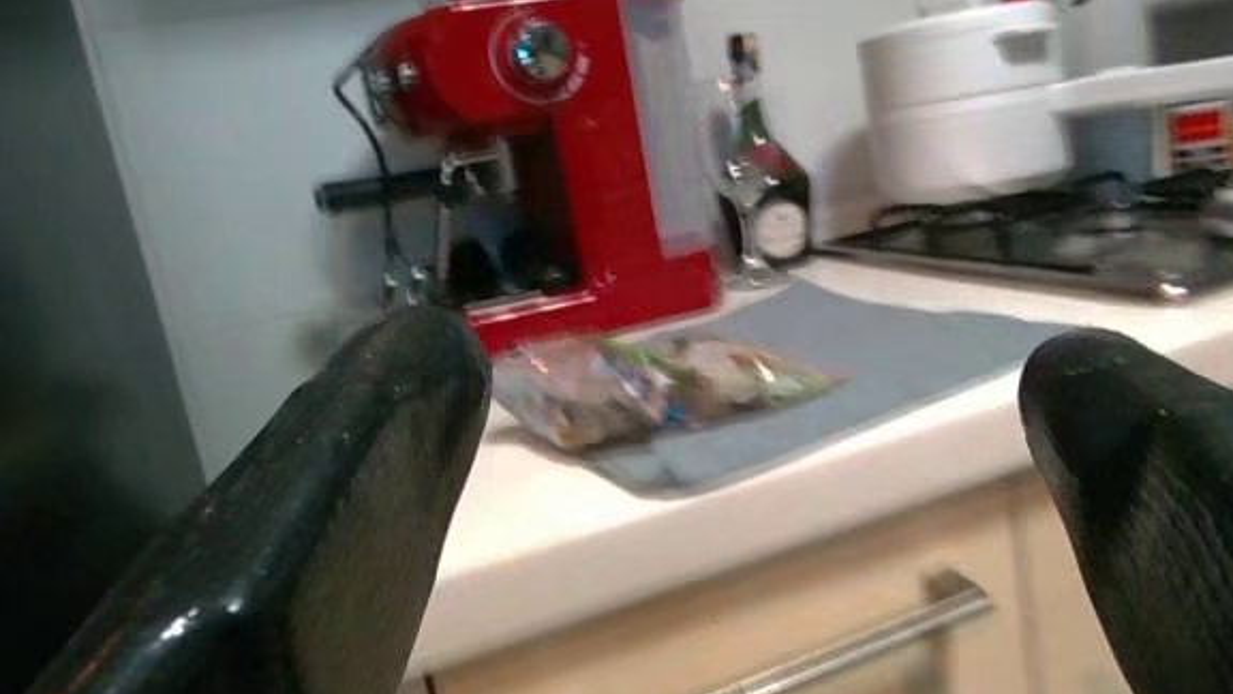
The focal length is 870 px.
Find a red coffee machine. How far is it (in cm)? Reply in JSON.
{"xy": [553, 95], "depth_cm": 65.4}
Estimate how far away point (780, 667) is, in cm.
36.8
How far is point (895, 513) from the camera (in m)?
0.38
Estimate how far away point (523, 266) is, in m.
0.75
